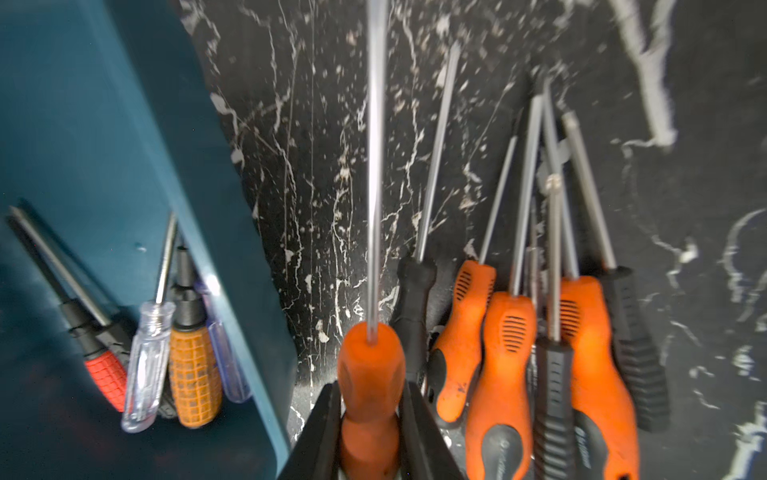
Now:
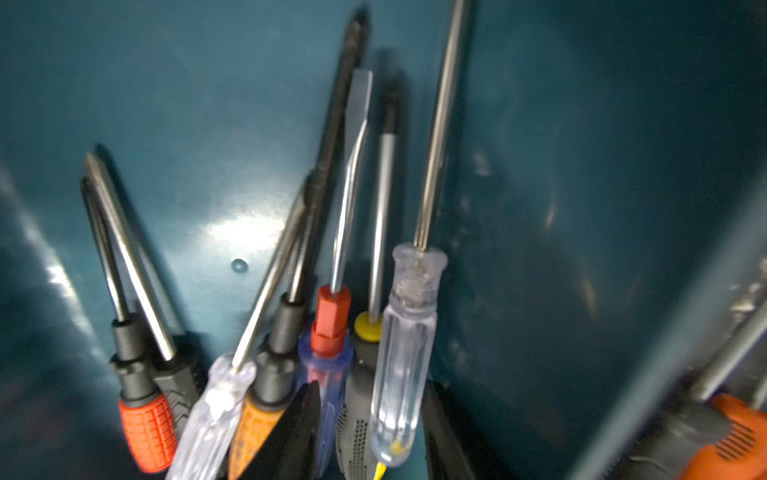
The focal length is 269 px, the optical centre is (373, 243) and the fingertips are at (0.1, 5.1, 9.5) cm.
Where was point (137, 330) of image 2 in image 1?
[75, 307]
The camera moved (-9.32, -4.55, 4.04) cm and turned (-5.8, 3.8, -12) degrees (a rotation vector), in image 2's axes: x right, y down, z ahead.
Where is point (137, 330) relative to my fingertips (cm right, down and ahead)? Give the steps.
Same point in image 1: (75, 307)
Lens distortion: small
With the camera's turn undone = (75, 307) rotated by (5.8, -3.8, 12) degrees = (30, 214)
Disparity in y = 214 - 330 = -116 px
Pixels from centre = 214 - 243 = -29 px
Depth = (focal length × move down - pixels from centre × move ahead) / disparity = (269 × (-4.55) - (-29) × 4.04) / (-116) = (-1223.95 - (-117.16)) / (-116) = -1106.79 / (-116) = 9.5 cm
Right of the camera ≈ -8.3 cm
Down from the camera ≈ 2.9 cm
From the fingertips = (right, down, depth) - fingertips = (-8.3, 2.9, 9.5) - (0.1, 5.1, 9.5) = (-8.4, -2.2, 0.0) cm
Between the fingers? no
